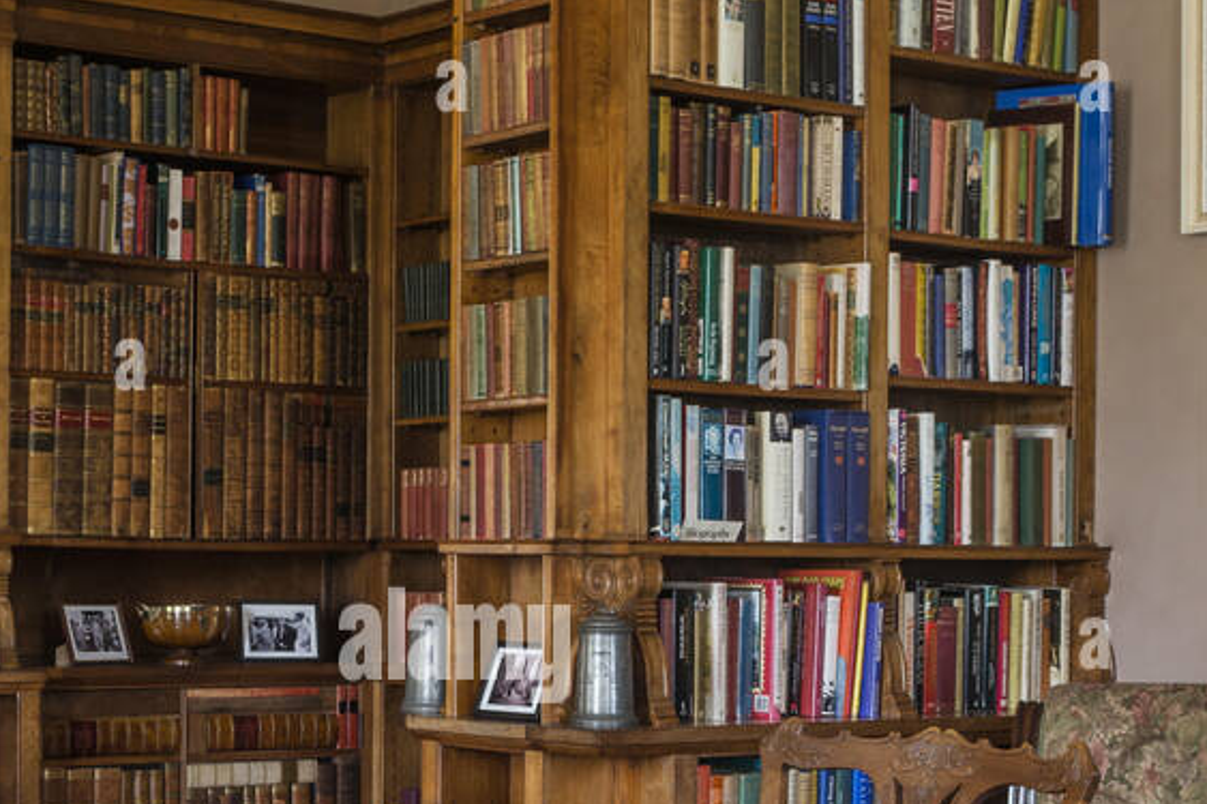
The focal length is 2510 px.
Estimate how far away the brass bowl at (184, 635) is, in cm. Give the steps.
Edge pixels: (135, 623), (234, 622)
Physical size ~ 25.9 cm
Size in pixels = sqrt((234 - 135)**2 + (623 - 622)**2) = 99 px
Distance from the camera = focal length * physical size / size in pixels = 2510 * 25.9 / 99 = 656.7 cm
